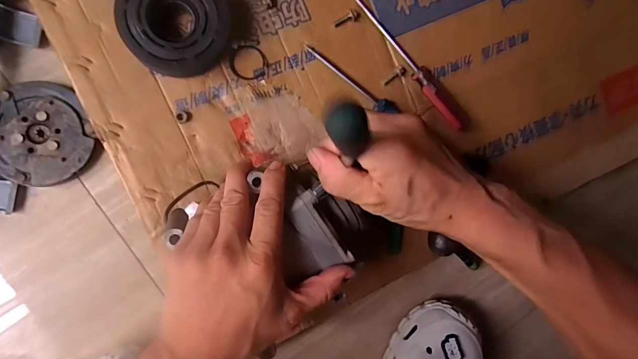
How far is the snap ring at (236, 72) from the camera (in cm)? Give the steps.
Opposite edges: (228, 62), (268, 62)
Real size ≈ 4.4 cm
Apparent size = 268 - 228 = 40 px
Focal length ≈ 390 px
Depth = focal length · real size / apparent size = 390 · 4.4 / 40 = 42.9 cm
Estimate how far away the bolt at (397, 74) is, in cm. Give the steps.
Opposite edges: (402, 66), (384, 86)
Real size ≈ 3.0 cm
Apparent size = √((402 - 384)² + (86 - 66)²) = 27 px
Depth = focal length · real size / apparent size = 390 · 3.0 / 27 = 43.3 cm
